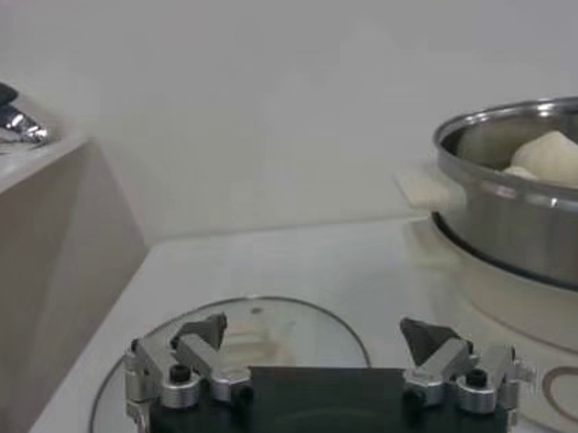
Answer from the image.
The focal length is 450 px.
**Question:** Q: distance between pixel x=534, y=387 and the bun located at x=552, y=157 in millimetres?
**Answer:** 225mm

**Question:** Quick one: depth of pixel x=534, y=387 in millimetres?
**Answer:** 344mm

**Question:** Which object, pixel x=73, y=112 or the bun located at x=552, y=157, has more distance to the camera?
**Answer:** Pixel x=73, y=112

